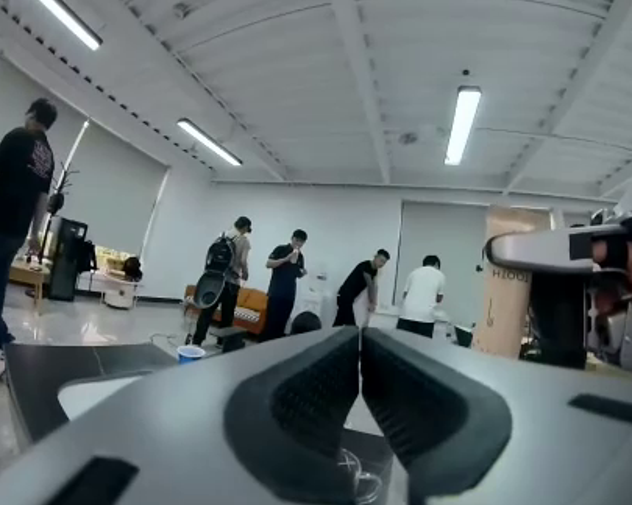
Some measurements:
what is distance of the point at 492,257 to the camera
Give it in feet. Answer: The z-distance from the camera to the point at 492,257 is 0.5 feet.
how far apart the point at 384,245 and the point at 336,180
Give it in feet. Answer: Going straight from the point at 384,245 to the point at 336,180 covers 4.6 feet.
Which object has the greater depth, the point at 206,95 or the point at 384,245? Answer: For the point at 206,95 versus the point at 384,245, the deeper object is the point at 384,245.
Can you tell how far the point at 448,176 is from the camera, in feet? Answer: The point at 448,176 sits 10.5 feet from the camera.
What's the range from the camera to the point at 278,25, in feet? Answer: Looking through the camera, the point at 278,25 is about 4.6 feet away.
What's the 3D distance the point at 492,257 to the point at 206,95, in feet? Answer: Measured point to point, the point at 492,257 and the point at 206,95 are 10.6 feet apart.
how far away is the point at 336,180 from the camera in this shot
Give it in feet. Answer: The estimated depth of the point at 336,180 from the camera is 12.8 feet.
